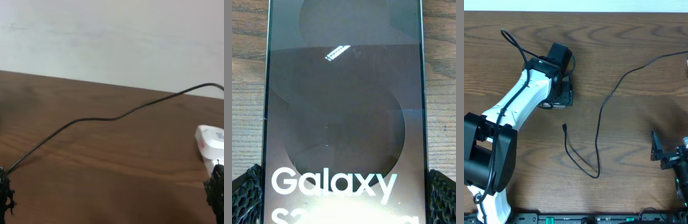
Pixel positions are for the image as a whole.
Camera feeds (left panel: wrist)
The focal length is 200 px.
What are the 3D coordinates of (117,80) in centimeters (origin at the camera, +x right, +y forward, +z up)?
(1.8, 61.2, 9.5)

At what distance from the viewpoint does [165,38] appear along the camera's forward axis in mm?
533

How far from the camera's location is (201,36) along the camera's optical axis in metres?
0.52

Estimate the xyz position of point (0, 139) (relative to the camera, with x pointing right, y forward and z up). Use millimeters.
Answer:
(-208, 370, -52)

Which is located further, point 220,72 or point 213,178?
point 220,72

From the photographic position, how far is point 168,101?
0.54 meters

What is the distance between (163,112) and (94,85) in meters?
0.22

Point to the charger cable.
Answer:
(112, 119)

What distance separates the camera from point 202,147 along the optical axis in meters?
0.34

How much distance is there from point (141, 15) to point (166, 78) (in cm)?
18.6

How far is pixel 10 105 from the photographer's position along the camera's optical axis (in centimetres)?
47.6

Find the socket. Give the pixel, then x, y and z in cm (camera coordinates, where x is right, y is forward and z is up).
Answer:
(223, 147), at (17.4, 31.9, -5.6)

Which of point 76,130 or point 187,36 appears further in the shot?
point 187,36

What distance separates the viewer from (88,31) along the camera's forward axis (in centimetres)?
55.4

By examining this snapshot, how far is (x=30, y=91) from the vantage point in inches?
21.53

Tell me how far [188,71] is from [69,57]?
0.35m

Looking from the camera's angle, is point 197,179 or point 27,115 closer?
point 197,179

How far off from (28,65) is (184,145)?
0.52m

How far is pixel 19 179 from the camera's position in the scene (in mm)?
296
